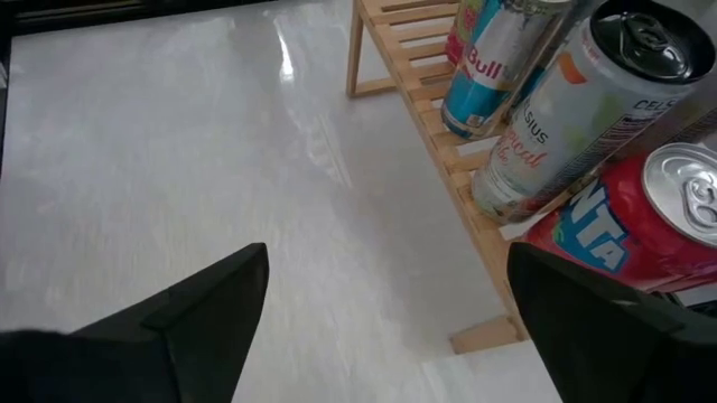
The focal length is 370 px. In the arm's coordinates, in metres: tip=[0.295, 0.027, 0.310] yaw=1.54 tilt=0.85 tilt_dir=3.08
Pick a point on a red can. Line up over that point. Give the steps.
Red can: pixel (633, 227)
Where the gripper would land: (358, 361)
Offset right in the picture ≈ 0.122 m
Offset up in the picture ≈ 0.035 m
Picture right, in the arm's axes = (cos(yaw), sin(yaw)) = (cos(1.54), sin(1.54)) = (0.031, 1.000)
Picture up, in the arm's axes = (-sin(yaw), cos(yaw)) = (-1.000, 0.031)
Move = offset right · picture right + offset up · picture up = 0.122 · (0.031, 1.000) + 0.035 · (-1.000, 0.031) = (-0.031, 0.123) m
Goal = tip + move = (0.295, 0.027) + (-0.031, 0.123) = (0.264, 0.150) m
Length of the move = √((-0.031)² + 0.123²) = 0.127 m
Already lined up (within 0.02 m)? 0.127 ≥ 0.02, so no
